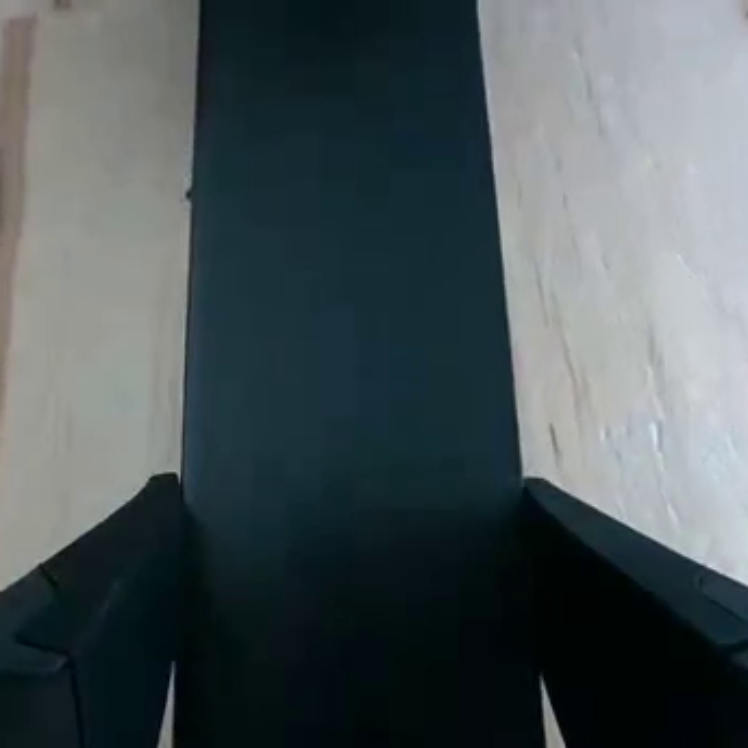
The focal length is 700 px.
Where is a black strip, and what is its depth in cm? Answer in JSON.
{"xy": [359, 675], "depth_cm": 8.9}
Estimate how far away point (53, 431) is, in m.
0.159
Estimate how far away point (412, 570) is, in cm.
9.3
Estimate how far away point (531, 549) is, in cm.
9.2
